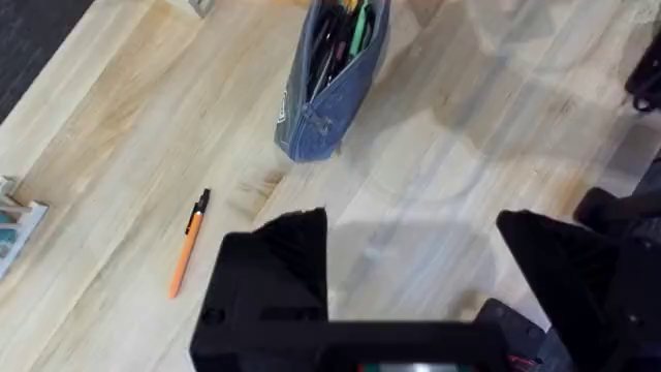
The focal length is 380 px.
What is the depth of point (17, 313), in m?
0.505
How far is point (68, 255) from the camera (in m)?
0.509
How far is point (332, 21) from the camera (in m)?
0.465
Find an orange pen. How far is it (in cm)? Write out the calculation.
Location: (187, 243)
Edge pixels: (170, 296), (206, 189)
Size in the image = √((206 − 170)² + (296 − 189)²) = 113 px
True size ≈ 14.4 cm
Distance from the camera = focal length × true size / size in the image = 380 × 14.4 / 113 = 48.4 cm
